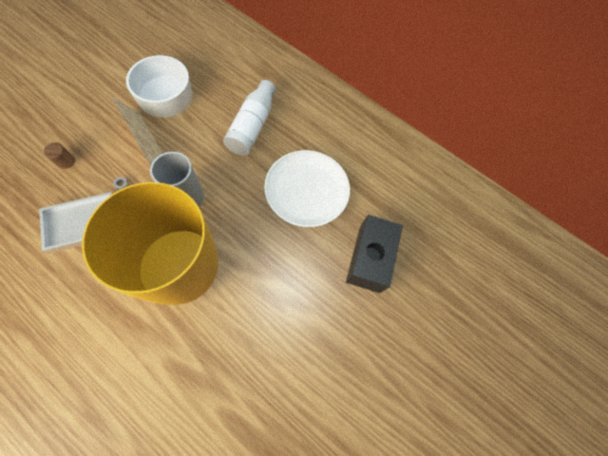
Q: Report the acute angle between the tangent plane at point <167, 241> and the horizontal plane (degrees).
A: 0 degrees.
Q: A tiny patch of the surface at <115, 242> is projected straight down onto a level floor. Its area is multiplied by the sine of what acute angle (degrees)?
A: 2 degrees.
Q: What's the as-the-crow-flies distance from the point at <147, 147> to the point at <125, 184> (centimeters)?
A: 6.8 centimeters.
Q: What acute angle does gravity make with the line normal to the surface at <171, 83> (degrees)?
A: 0 degrees.
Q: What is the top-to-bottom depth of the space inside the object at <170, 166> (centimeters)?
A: 8.4 centimeters.
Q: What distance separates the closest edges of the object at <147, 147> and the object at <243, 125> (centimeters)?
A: 9.5 centimeters.
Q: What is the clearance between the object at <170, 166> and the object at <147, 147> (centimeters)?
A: 2.1 centimeters.
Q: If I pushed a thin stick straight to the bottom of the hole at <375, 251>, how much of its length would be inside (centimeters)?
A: 2.4 centimeters.
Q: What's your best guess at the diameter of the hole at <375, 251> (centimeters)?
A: 2.7 centimeters.
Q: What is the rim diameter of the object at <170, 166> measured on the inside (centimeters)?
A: 5.0 centimeters.
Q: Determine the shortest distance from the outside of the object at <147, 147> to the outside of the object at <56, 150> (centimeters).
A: 10.0 centimeters.
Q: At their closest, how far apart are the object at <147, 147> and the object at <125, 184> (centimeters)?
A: 4.3 centimeters.
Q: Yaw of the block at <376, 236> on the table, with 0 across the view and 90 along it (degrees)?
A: 73 degrees.
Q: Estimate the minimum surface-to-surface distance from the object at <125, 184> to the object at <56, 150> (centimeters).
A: 7.9 centimeters.
